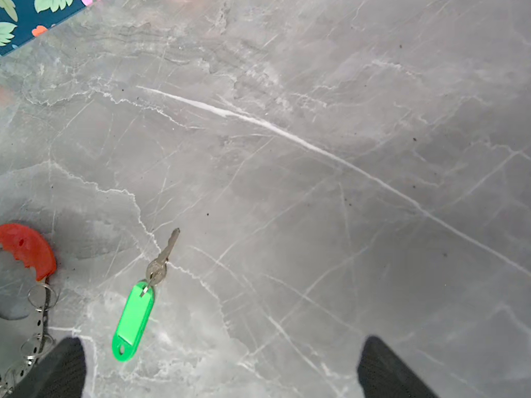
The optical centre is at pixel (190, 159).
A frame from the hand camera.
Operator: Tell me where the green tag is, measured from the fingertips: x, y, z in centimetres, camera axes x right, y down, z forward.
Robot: (-5.4, 5.1, 14.4)
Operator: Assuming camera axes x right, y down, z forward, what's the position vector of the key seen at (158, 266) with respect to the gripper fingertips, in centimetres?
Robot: (-4.1, 2.4, 15.2)
